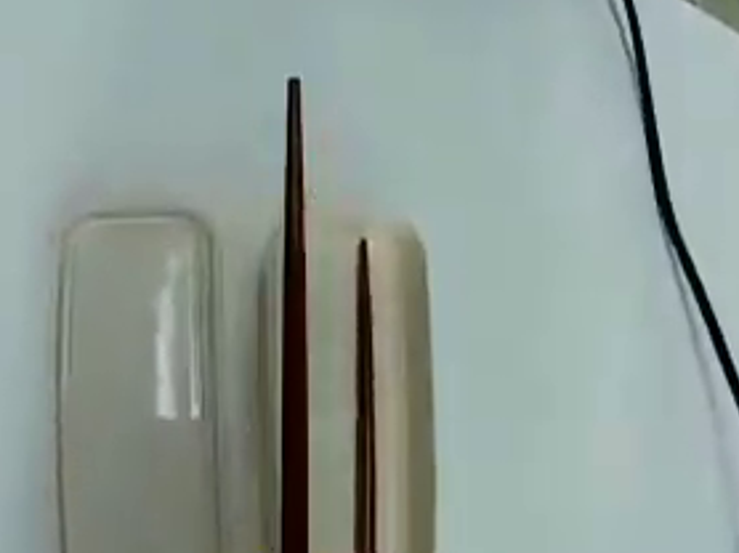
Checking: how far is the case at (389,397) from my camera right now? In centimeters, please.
roughly 18.7 centimetres
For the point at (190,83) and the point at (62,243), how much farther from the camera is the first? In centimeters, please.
roughly 3.6 centimetres
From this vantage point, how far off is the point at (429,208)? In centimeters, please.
roughly 22.2 centimetres
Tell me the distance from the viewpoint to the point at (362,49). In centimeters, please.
roughly 23.9 centimetres
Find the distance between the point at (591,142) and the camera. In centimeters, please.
roughly 27.0 centimetres
